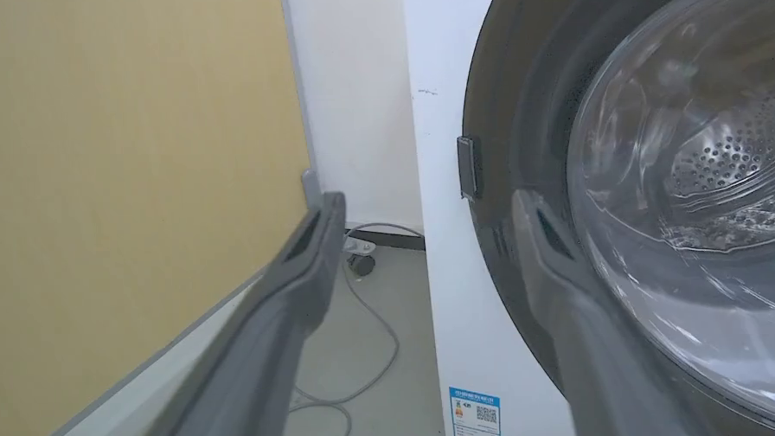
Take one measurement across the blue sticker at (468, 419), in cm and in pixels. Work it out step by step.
True size ≈ 6.8 cm
Endpoints: (451, 419), (499, 419)
Size in the image = 499 − 451 = 48 px
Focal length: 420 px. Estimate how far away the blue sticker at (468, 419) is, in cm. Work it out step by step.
Distance = focal length × true size ÷ size in the image = 420 × 6.8 ÷ 48 = 59.5 cm
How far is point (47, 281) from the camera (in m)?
0.608
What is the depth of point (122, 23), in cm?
66.7
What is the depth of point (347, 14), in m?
0.960
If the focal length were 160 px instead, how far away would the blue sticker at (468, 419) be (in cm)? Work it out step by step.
Distance = focal length × true size ÷ size in the image = 160 × 6.8 ÷ 48 = 22.7 cm
